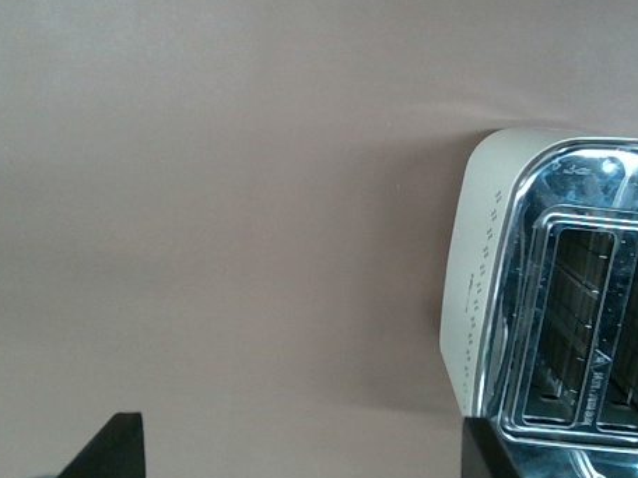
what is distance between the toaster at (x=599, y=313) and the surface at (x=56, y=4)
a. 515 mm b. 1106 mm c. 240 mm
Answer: a
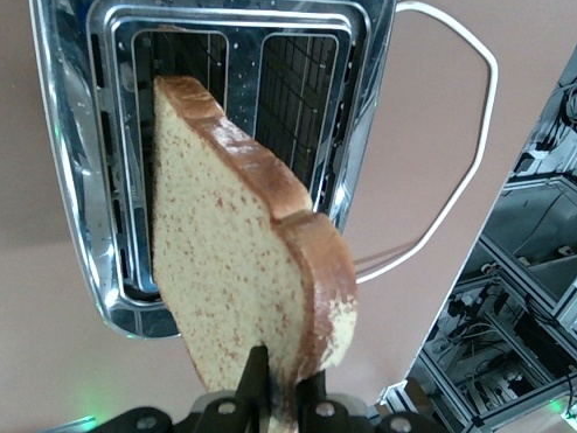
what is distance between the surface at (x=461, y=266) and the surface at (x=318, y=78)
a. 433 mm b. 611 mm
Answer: b
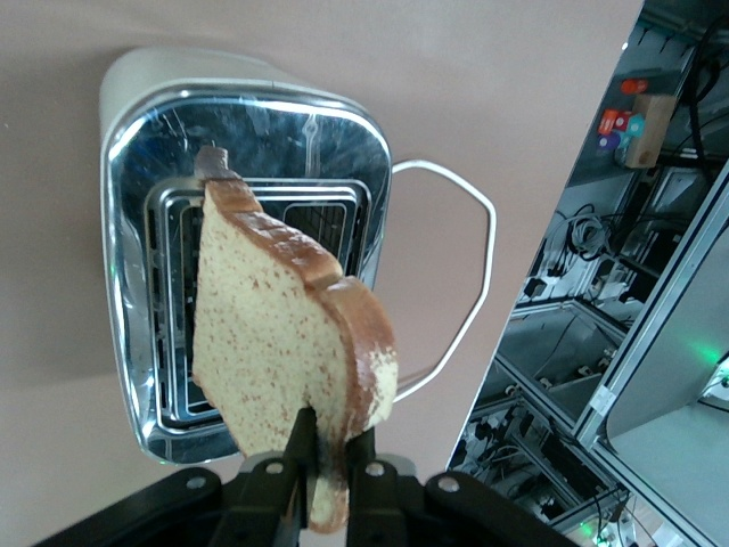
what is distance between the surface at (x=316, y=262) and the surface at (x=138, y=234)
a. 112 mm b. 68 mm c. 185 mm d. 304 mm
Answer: a
